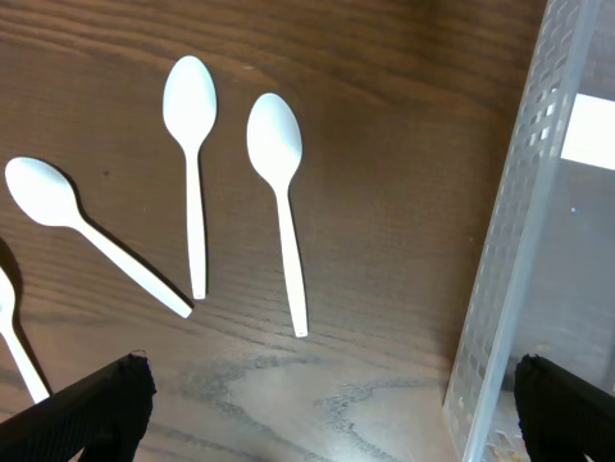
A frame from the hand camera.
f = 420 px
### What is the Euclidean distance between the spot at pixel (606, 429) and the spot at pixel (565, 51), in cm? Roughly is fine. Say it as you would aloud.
twenty-one centimetres

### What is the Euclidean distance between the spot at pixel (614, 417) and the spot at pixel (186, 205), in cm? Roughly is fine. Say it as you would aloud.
twenty-seven centimetres

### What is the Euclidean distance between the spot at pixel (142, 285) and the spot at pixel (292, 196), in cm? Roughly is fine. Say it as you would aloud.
twelve centimetres

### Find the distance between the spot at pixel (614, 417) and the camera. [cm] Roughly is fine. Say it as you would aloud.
six centimetres

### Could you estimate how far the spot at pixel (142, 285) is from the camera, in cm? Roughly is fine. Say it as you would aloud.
thirty centimetres

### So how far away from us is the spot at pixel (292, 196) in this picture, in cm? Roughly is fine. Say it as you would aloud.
twenty-nine centimetres

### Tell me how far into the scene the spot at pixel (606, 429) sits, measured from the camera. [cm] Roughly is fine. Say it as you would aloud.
six centimetres

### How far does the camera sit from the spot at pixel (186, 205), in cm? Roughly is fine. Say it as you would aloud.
thirty centimetres

